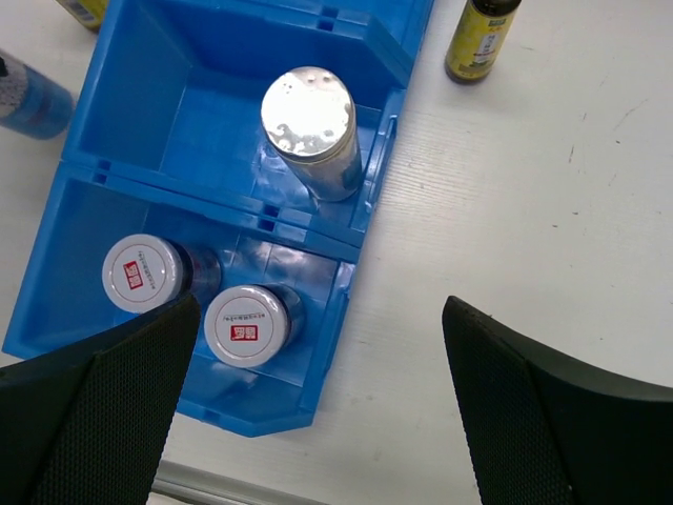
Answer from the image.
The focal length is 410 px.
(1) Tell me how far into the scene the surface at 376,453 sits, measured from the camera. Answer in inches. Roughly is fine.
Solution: Depth: 15 in.
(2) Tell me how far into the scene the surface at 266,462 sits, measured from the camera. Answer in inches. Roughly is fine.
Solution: Depth: 16 in.
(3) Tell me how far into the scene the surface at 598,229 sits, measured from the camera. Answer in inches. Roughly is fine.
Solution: Depth: 15 in.
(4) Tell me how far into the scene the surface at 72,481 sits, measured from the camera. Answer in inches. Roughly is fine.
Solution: Depth: 3 in.
